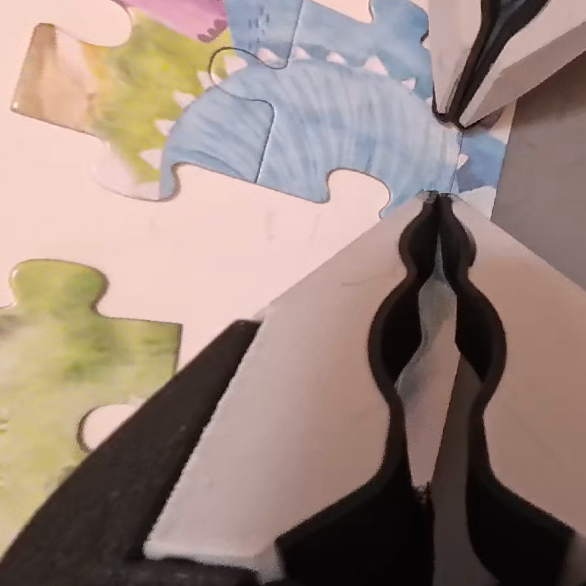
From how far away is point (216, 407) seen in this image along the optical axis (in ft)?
0.282

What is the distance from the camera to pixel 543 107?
0.516 ft

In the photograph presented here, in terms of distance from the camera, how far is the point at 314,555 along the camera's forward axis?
0.068 meters

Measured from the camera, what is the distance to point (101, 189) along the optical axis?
0.137 metres
